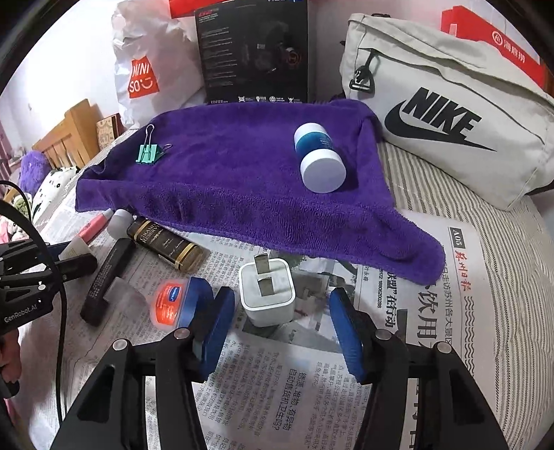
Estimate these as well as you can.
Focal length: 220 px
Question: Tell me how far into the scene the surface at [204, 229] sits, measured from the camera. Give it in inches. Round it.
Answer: 6 in

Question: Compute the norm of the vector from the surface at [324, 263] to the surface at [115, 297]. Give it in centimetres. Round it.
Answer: 14 cm

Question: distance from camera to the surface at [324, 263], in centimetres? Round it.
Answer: 14 cm

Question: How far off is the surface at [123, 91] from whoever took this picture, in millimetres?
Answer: 322 mm

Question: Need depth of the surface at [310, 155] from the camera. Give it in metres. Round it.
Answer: 0.16 m

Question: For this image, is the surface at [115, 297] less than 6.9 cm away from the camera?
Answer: Nope

